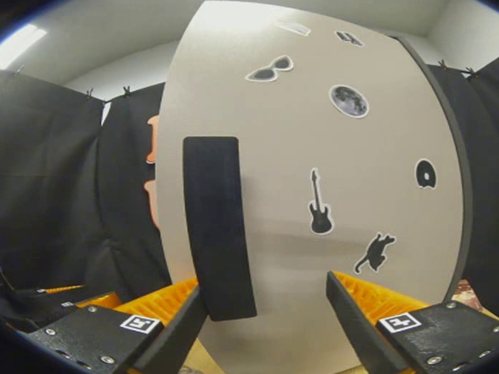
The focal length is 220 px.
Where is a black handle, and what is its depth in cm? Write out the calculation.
Position in the image: (217, 227)
Edge pixels: (187, 231), (244, 225)
Size in pixels = sqrt((244 - 187)^2 + (231 - 225)^2) = 57 px
Actual size: about 3.3 cm
Distance = focal length * actual size / size in pixels = 220 * 3.3 / 57 = 12.7 cm
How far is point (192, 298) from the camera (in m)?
0.107
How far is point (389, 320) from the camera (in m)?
0.067
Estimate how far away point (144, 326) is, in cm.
6.4
